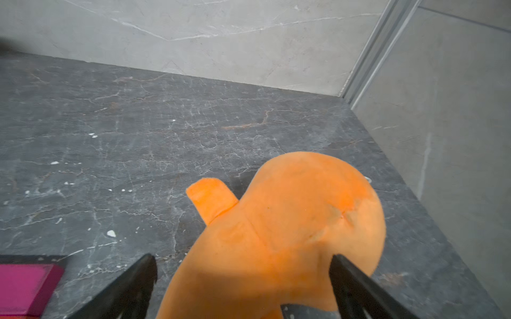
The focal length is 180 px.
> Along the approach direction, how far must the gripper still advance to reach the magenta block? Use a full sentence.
Projected onto the approach axis, the distance from the fingertips to the magenta block comes to 14 millimeters.
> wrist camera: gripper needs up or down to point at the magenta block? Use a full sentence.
Per the wrist feed, pointing the jaws at the magenta block needs a move down.
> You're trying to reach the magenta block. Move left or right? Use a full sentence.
For alignment with the magenta block, the direction of travel is left.
